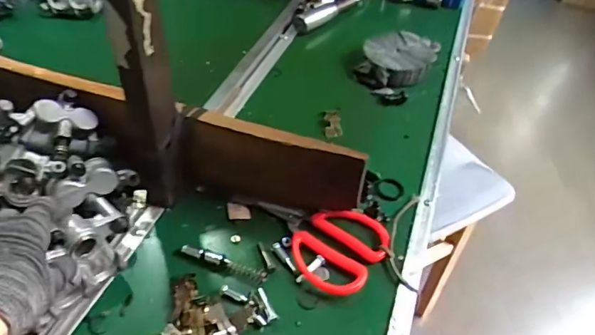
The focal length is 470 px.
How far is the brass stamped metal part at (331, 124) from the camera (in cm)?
59.9
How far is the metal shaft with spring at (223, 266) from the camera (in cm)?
44.9
